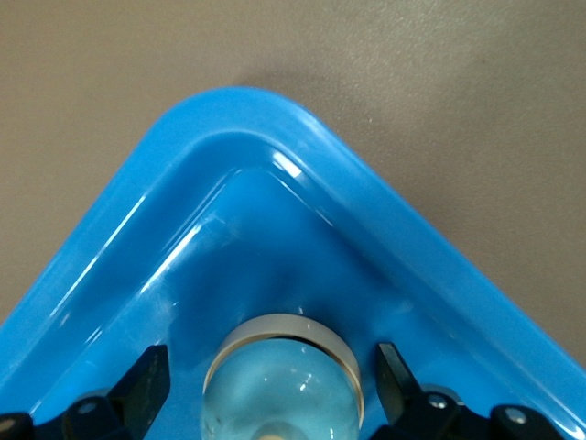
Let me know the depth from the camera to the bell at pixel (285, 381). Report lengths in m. 0.113m
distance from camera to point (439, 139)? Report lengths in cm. 12.8cm
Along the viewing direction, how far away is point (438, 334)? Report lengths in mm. 137mm
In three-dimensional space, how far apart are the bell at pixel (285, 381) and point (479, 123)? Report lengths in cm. 11.2cm
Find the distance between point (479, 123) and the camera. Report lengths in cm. 12.6cm
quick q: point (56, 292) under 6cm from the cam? no
